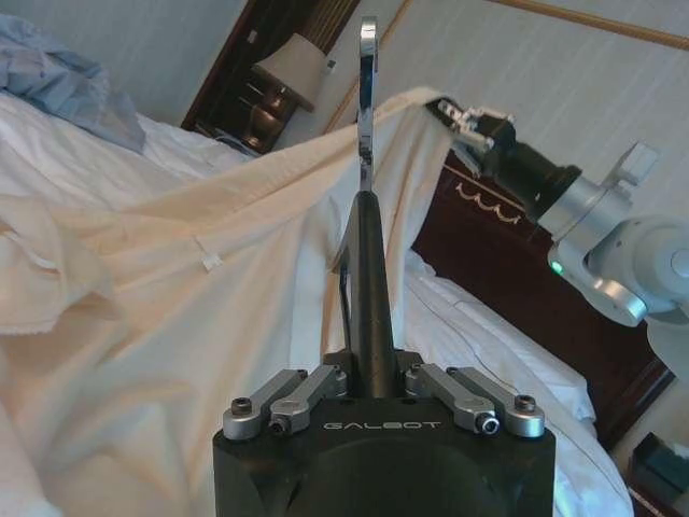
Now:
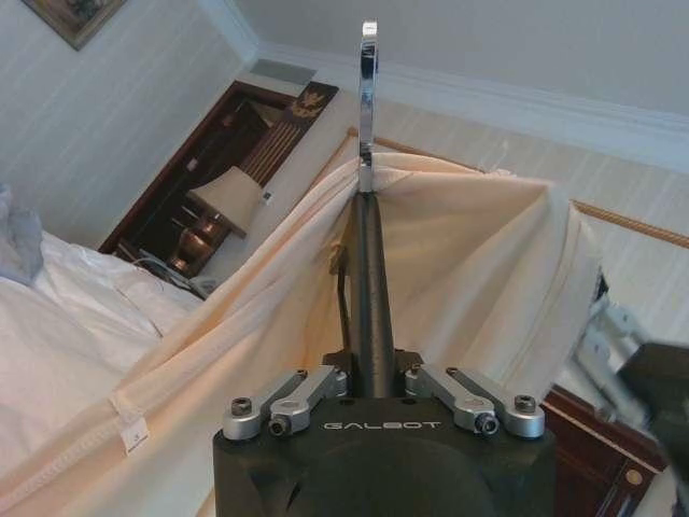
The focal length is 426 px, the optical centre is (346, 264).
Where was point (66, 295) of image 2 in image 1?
[168, 164]
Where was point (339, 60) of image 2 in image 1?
out of view
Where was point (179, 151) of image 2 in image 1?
[238, 22]
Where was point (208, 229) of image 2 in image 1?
[276, 104]
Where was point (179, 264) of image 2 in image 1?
[252, 141]
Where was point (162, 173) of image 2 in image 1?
[224, 49]
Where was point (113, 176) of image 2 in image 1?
[179, 56]
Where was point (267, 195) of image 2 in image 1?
[331, 63]
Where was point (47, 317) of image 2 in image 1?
[162, 177]
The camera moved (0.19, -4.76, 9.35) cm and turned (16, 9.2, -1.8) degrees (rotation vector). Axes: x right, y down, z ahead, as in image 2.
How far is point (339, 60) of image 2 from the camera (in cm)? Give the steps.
In image 1: out of view, so can't triangulate
Depth by eye ≈ 313.6 cm
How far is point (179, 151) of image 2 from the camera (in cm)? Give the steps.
In image 1: (238, 22)
Lens distortion: small
Corrected for the turn = (238, 22) rotated by (-16, -9.2, 1.8) degrees = (183, 149)
Disparity in x = 183 − 179 = 4 px, too small to triangulate
Depth by eye ≈ 353.4 cm
